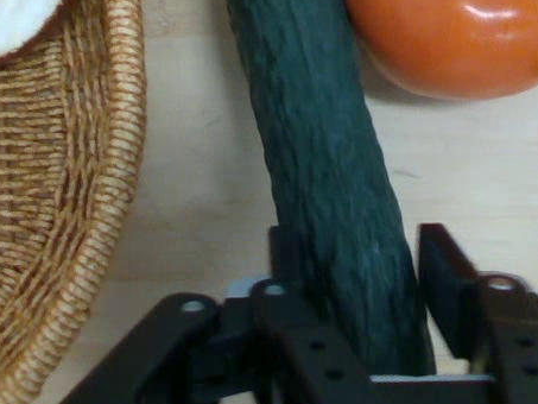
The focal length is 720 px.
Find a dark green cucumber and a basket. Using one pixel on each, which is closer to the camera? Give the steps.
Dark green cucumber: at (330, 183), depth ≈ 18.4 cm
Basket: at (0, 171), depth ≈ 26.7 cm
Depths: 18.4 < 26.7
Closer to the camera: dark green cucumber
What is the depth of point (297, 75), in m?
0.194
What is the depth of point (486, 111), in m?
0.256
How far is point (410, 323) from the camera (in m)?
0.177
